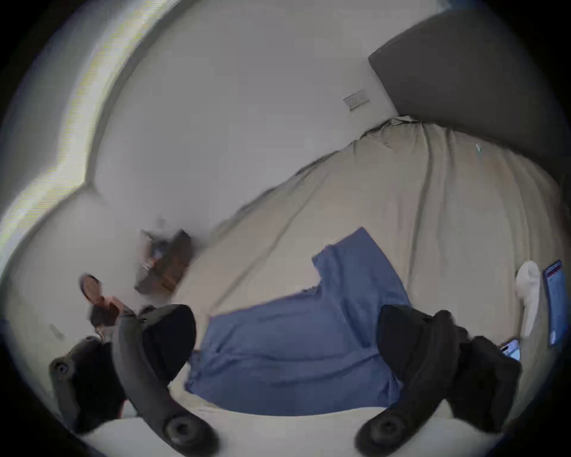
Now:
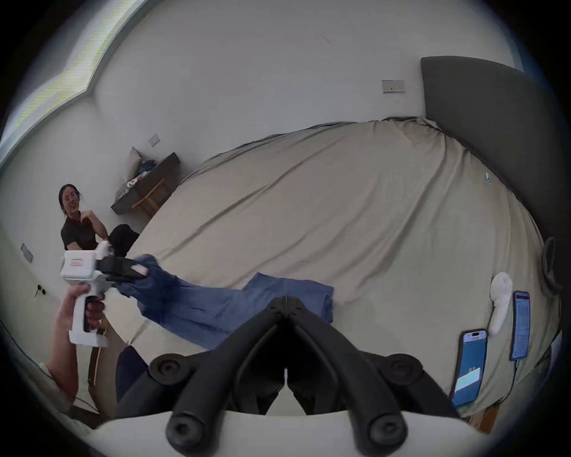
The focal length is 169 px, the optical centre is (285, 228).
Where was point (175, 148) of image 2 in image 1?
[181, 224]
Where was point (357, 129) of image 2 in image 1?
[340, 158]
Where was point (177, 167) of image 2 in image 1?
[188, 243]
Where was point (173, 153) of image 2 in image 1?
[181, 230]
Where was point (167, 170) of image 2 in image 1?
[179, 248]
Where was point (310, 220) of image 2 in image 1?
[312, 279]
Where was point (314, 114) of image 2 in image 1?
[295, 158]
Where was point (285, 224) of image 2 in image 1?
[291, 289]
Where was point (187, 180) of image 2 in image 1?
[199, 253]
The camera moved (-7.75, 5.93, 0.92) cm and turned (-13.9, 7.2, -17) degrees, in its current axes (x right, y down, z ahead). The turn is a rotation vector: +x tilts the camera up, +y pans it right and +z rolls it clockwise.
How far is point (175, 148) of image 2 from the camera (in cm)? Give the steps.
Match in image 1: (181, 224)
Lens distortion: too large to triangulate
Estimated depth ≈ 136.6 cm
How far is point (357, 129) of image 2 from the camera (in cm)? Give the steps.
Match in image 1: (340, 158)
Lens distortion: too large to triangulate
Estimated depth ≈ 87.0 cm
